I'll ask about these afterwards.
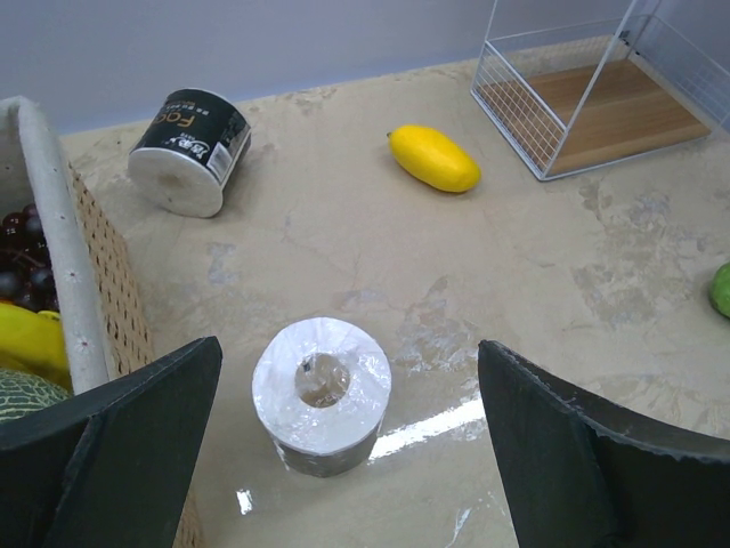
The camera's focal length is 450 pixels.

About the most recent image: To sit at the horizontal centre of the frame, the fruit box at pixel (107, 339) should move right.
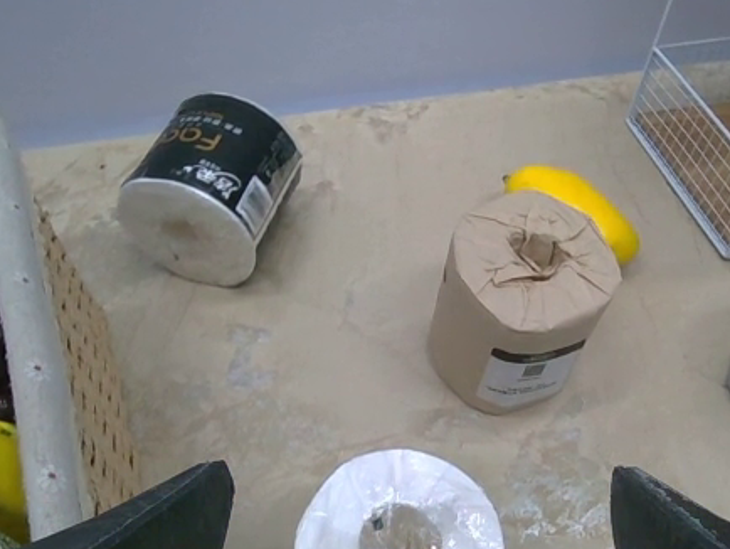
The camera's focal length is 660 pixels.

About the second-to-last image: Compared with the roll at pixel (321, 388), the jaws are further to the right in the image.
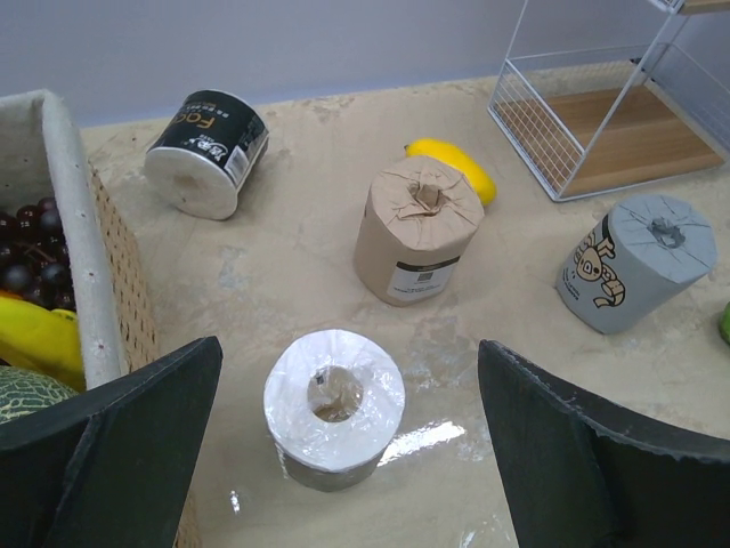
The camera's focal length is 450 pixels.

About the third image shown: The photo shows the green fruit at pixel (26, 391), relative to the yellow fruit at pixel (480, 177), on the left.
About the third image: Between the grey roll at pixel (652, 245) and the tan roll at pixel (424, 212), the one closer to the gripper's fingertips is the tan roll.
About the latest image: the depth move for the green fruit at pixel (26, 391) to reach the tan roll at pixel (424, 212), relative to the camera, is farther
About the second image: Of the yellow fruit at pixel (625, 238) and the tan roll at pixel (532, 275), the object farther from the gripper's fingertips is the yellow fruit.
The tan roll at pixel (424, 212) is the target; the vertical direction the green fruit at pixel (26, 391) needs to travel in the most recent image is up.
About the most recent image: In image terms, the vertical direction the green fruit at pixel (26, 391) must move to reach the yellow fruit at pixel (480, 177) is up.
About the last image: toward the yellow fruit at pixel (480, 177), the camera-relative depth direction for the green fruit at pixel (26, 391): farther
